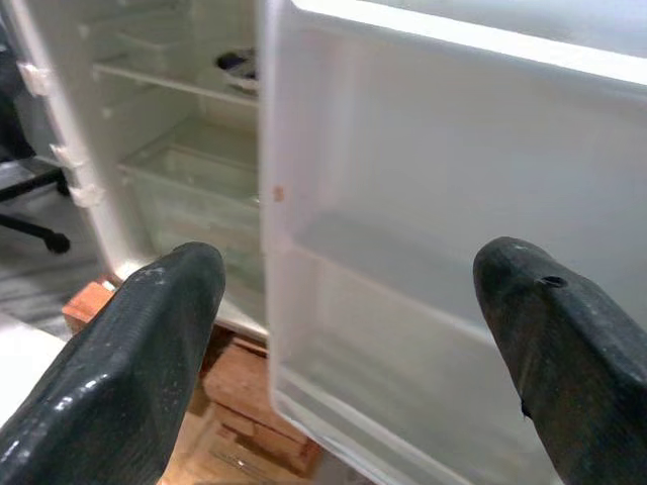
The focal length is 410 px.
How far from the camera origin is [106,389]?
55mm

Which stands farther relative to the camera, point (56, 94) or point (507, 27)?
point (56, 94)

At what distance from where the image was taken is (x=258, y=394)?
71.8cm

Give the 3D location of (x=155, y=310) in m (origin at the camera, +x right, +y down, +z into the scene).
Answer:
(-0.027, 0.011, 0.065)

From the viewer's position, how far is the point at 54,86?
59.1 centimetres

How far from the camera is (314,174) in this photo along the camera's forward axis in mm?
344

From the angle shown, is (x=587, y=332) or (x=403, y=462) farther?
(x=403, y=462)

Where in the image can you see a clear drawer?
(202, 172)

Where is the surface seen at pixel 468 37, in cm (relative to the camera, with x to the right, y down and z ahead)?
(7.7, -11.2, 22.0)

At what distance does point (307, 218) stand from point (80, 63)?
0.504m

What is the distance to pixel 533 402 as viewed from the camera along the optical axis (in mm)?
78

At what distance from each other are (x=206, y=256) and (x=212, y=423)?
2.843ft

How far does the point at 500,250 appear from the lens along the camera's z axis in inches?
3.64

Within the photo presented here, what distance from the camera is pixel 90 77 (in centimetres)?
63.7

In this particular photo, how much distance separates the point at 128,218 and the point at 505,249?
840 millimetres

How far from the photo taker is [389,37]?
0.790 ft

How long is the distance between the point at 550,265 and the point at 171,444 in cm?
7.9

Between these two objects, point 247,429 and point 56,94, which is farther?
point 247,429
